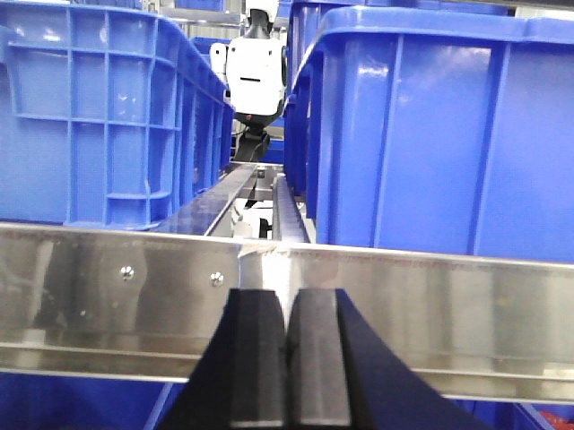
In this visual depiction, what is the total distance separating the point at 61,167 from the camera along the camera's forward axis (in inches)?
13.21

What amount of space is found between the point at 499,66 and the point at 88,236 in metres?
0.274

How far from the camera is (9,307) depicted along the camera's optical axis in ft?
0.897

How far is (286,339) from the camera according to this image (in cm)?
9.3

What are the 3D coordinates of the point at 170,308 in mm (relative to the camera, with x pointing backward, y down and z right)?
(-277, 67, -72)

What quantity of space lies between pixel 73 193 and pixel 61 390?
0.733 metres

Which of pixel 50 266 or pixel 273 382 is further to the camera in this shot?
pixel 50 266

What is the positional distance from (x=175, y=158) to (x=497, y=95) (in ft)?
0.864

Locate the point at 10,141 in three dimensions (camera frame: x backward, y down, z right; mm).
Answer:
(-326, -43, -202)

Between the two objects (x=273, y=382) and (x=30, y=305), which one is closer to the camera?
(x=273, y=382)

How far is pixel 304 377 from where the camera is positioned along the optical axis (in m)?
0.082

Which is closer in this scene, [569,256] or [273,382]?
[273,382]

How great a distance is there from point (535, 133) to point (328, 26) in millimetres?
149

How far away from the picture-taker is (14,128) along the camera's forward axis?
0.324 meters

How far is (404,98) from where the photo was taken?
0.919 feet

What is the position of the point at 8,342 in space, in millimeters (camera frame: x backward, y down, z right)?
(-275, 88, -172)

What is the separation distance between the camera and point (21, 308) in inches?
10.78

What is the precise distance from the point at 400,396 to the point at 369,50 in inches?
9.36

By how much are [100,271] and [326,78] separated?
18.8 cm

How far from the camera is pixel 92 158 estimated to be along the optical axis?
0.338 metres

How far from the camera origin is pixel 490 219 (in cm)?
29.6
